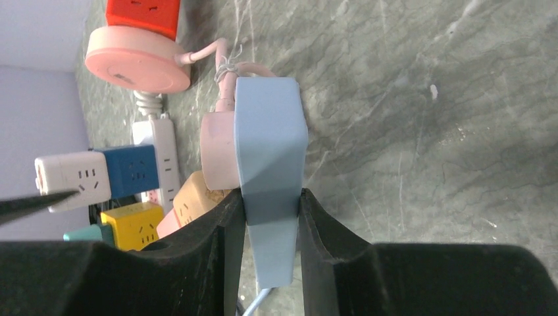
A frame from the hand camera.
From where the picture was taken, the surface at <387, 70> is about 17 cm away.
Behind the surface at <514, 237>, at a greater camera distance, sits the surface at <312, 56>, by 7 cm.
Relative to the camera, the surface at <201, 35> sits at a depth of 31 cm.
